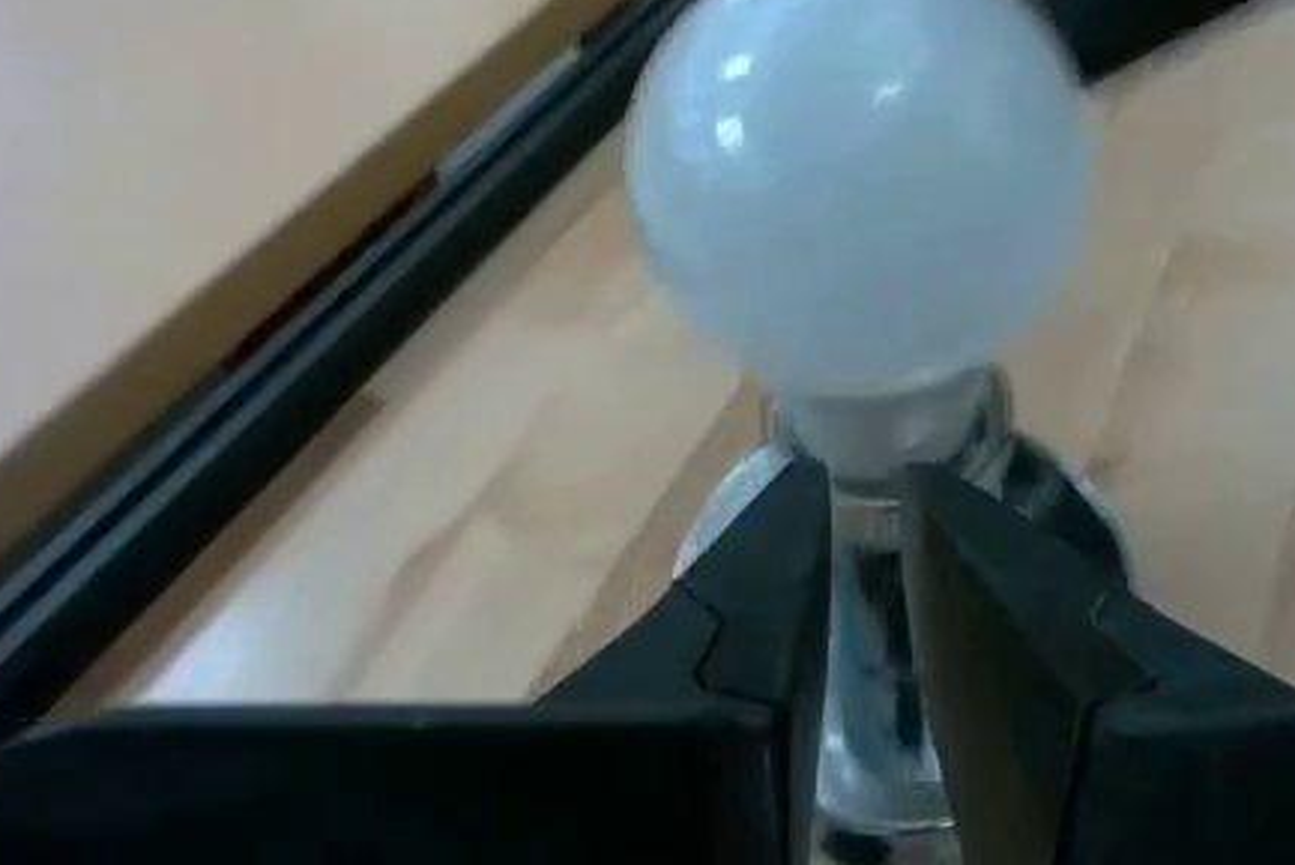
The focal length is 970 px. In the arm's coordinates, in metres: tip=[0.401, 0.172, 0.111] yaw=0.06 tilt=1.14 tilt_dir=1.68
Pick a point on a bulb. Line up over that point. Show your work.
Bulb: at (865, 148)
Where the gripper would land: (895, 812)
Gap right in the picture ≈ 0.003 m
Gap up in the picture ≈ 0.023 m
Picture right, in the arm's axes = (cos(yaw), sin(yaw)) = (cos(0.06), sin(0.06)) = (0.998, 0.060)
Picture up, in the arm's axes = (-sin(yaw), cos(yaw)) = (-0.060, 0.998)
Move = gap right × picture right + gap up × picture up = 0.003 × (0.998, 0.060) + 0.023 × (-0.060, 0.998) = (0.002, 0.023) m
Goal = tip + move = (0.401, 0.172) + (0.002, 0.023) = (0.403, 0.195) m
Distance to move = √(0.002² + 0.023²) = 0.023 m
Already lined up (within 0.02 m)? 0.023 ≥ 0.02, so no
